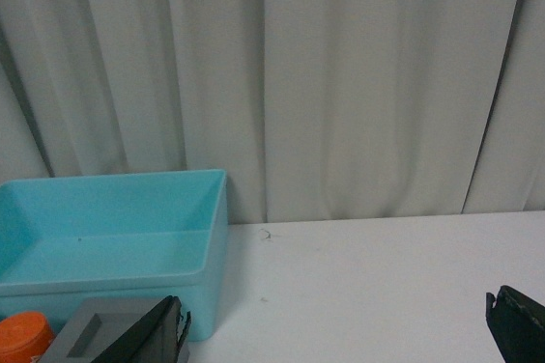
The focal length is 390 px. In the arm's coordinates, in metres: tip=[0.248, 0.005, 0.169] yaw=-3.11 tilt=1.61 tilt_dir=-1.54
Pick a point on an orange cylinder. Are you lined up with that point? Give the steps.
Orange cylinder: at (16, 341)
Where the gripper would land if lowered straight down: below the image
Gap right in the image ≈ -0.244 m
Gap up in the image ≈ 0.158 m
Image right, in the arm's axes = (cos(yaw), sin(yaw)) = (cos(-3.11), sin(-3.11)) = (-1.000, -0.032)
Image up, in the arm's axes = (-sin(yaw), cos(yaw)) = (0.032, -1.000)
Move = gap right · image right + gap up · image up = -0.244 · (-1.000, -0.032) + 0.158 · (0.032, -1.000) = (0.249, -0.150) m
Goal = tip + move = (0.248, 0.005) + (0.249, -0.150) = (0.497, -0.145) m
Length of the move = √(0.249² + (-0.150)²) = 0.291 m
Lined up (within 0.02 m)? 0.291 ≥ 0.02, so no
